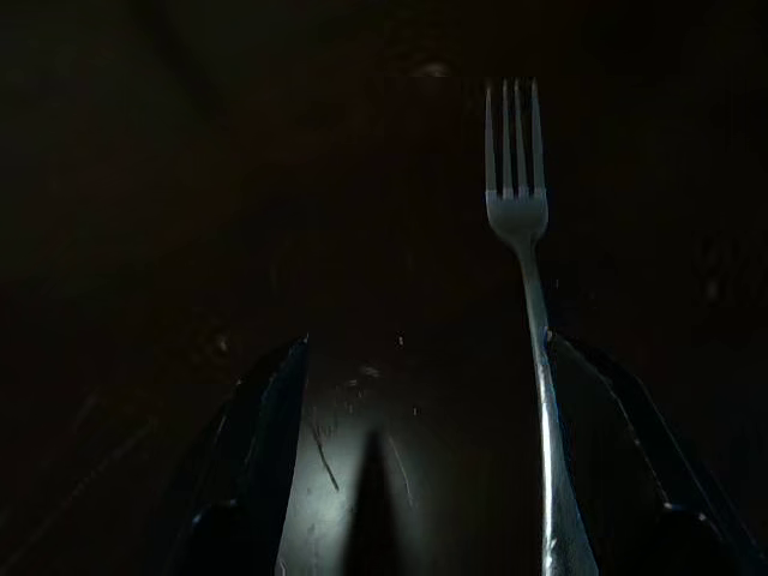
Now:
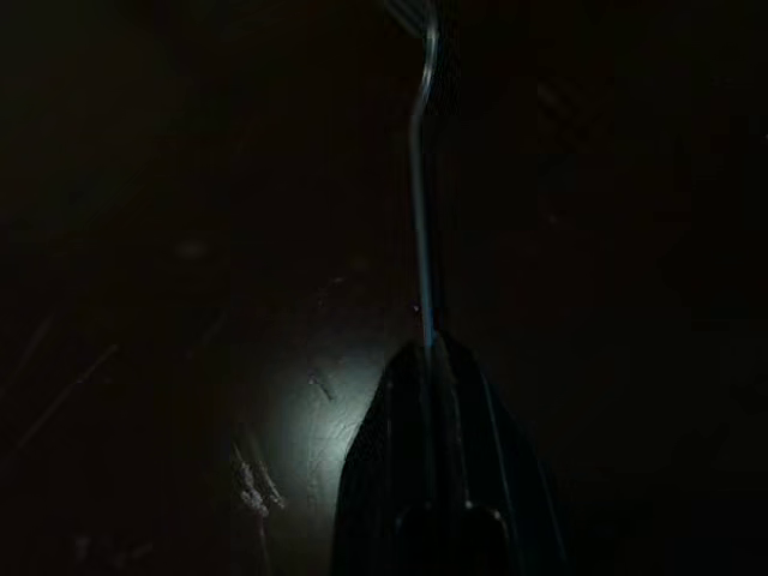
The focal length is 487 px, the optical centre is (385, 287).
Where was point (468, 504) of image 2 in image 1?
on the gripper
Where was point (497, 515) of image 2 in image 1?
on the gripper
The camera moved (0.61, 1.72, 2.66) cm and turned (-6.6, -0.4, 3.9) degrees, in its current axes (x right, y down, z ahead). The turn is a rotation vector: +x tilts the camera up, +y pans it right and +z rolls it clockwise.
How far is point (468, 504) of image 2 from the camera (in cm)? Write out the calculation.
Same point in image 1: it moves with the camera, so can't triangulate
Estimated depth ≈ 6.6 cm
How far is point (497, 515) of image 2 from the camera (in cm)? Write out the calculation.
Same point in image 1: it moves with the camera, so can't triangulate
Estimated depth ≈ 6.5 cm
